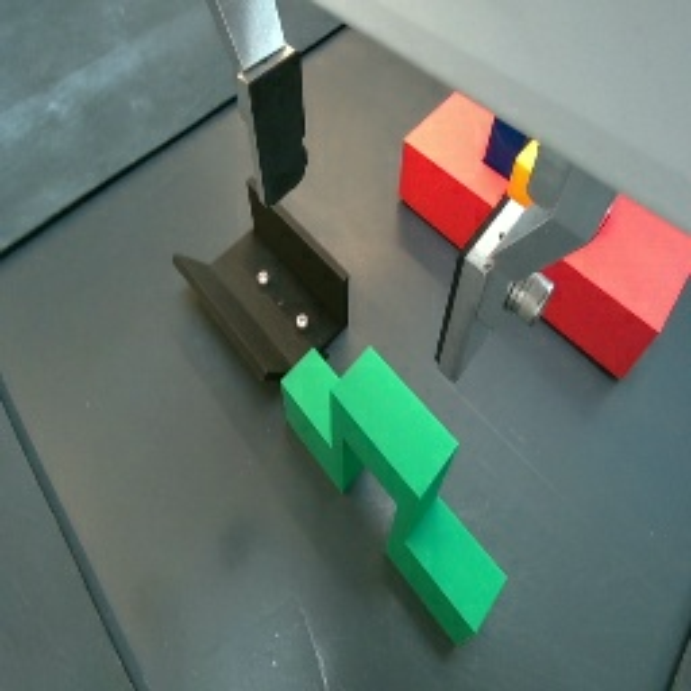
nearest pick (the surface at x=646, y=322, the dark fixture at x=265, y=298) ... surface at x=646, y=322
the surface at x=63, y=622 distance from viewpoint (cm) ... 24
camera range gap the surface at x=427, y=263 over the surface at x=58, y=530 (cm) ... 11
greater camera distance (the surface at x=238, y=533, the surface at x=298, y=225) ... surface at x=298, y=225
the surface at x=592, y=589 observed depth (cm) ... 27
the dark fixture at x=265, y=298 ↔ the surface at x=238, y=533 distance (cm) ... 15
